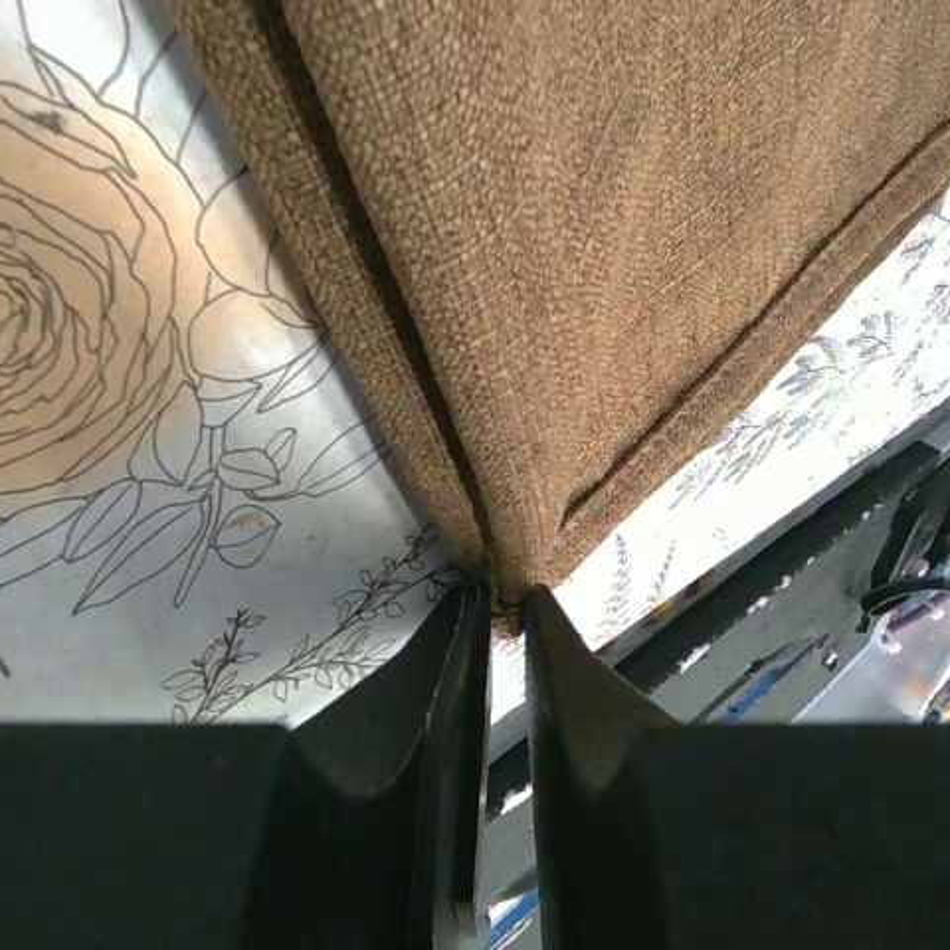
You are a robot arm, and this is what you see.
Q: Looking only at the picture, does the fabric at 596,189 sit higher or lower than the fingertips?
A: higher
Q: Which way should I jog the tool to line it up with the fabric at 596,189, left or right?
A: right
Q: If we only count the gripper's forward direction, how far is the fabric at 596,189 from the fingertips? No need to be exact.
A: 2 centimeters
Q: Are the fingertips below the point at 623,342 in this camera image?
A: yes
